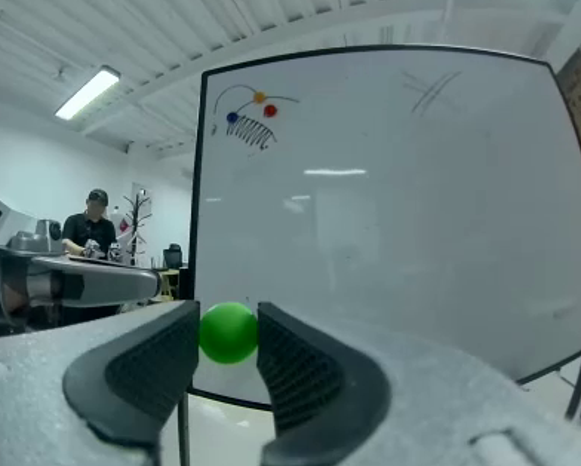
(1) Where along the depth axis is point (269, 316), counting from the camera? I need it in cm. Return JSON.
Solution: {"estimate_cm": 9.8}
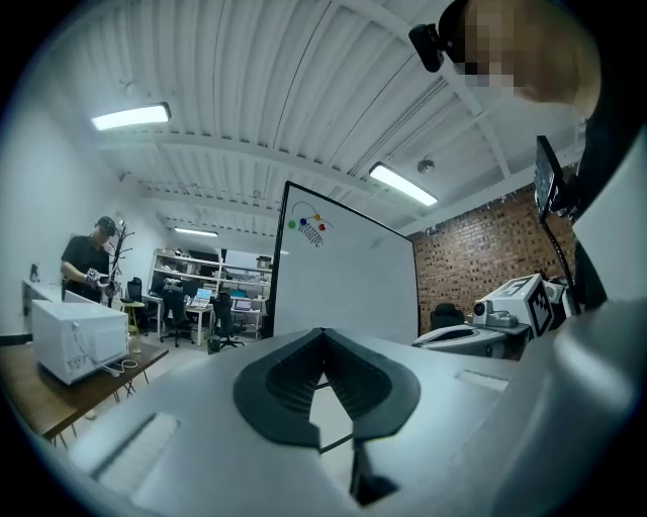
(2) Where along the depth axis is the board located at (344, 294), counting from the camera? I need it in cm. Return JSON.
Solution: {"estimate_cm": 70.4}
